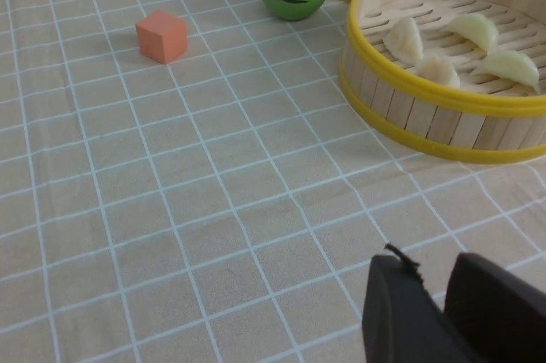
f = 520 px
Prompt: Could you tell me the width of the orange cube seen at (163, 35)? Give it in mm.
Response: The orange cube seen at (163, 35): about 50 millimeters.

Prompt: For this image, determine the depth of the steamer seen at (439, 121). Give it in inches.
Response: Roughly 16.0 inches from the viewpoint.

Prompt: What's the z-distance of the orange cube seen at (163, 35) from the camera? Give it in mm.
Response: It's about 500 millimeters away.

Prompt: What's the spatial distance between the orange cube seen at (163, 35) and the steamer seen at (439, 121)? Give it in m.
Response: ~0.262 meters

